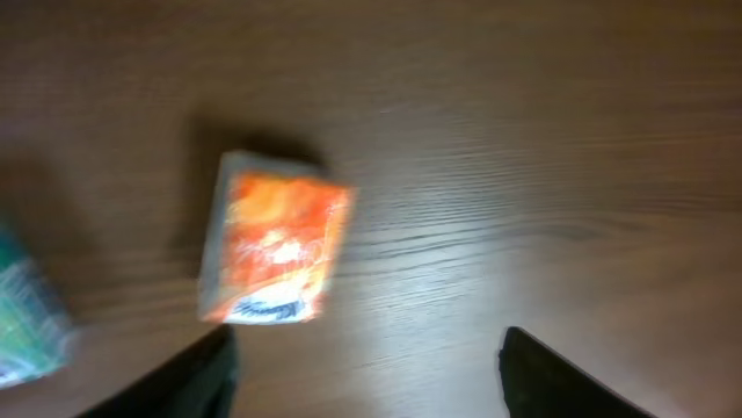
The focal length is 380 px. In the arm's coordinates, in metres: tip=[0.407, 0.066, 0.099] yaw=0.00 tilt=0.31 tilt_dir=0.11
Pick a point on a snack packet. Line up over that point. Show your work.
Snack packet: at (279, 214)
Going straight down, the gripper lands at: (314, 222)
Error right in the picture ≈ -0.014 m
Error up in the picture ≈ 0.006 m
Picture right, in the arm's axes = (cos(yaw), sin(yaw)) = (cos(0.00), sin(0.00)) = (1.000, 0.000)
Picture up, in the arm's axes = (-sin(yaw), cos(yaw)) = (0.000, 1.000)
Move = error right · picture right + error up · picture up = -0.014 · (1.000, 0.000) + 0.006 · (0.000, 1.000) = (-0.014, 0.006) m
New position = tip + move = (0.407, 0.066) + (-0.014, 0.006) = (0.393, 0.072) m
Length of the move = √((-0.014)² + 0.006²) = 0.015 m
Already lined up (within 0.02 m)? 0.015 < 0.02, so yes
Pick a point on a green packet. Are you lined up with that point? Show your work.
Green packet: at (35, 323)
Going straight down, the gripper lands at: (314, 222)
Error right in the picture ≈ -0.114 m
Error up in the picture ≈ -0.034 m
Picture right, in the arm's axes = (cos(yaw), sin(yaw)) = (cos(0.00), sin(0.00)) = (1.000, 0.000)
Picture up, in the arm's axes = (-sin(yaw), cos(yaw)) = (0.000, 1.000)
Move = error right · picture right + error up · picture up = -0.114 · (1.000, 0.000) + (-0.034) · (0.000, 1.000) = (-0.114, -0.034) m
New position = tip + move = (0.407, 0.066) + (-0.114, -0.034) = (0.293, 0.032) m
Length of the move = √((-0.114)² + (-0.034)²) = 0.119 m
Lined up (within 0.02 m)? 0.119 ≥ 0.02, so no
